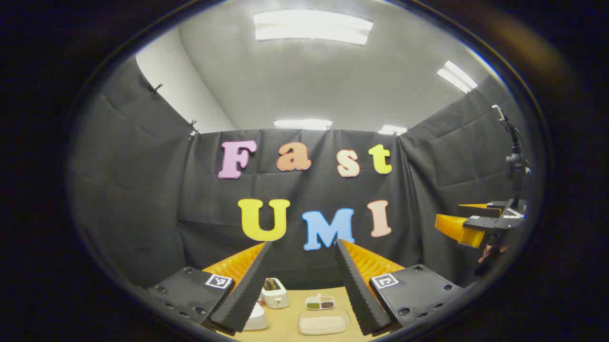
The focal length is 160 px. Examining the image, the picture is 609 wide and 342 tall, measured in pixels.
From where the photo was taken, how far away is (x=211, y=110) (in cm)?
226.7

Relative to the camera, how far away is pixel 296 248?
36.53 inches

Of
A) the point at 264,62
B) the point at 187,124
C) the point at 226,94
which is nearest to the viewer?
the point at 187,124

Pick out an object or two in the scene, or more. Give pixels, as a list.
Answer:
- counter (290, 323)

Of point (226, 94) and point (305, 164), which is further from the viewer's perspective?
point (226, 94)

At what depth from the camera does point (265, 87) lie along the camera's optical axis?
7.442 feet

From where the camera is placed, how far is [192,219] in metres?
0.89

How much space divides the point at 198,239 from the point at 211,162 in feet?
2.39

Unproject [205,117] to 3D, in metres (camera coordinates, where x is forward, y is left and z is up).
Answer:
(2.093, 1.771, 1.129)

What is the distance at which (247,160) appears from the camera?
1110 mm

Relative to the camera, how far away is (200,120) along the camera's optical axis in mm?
1933

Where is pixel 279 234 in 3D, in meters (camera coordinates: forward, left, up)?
(0.945, 0.175, -0.478)

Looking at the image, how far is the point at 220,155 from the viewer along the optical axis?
3.640ft

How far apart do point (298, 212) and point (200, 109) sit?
97.65 inches

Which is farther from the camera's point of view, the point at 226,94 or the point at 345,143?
the point at 226,94

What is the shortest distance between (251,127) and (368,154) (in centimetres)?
319.8

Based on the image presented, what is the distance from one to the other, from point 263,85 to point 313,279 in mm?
3095

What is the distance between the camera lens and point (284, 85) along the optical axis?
2270 millimetres
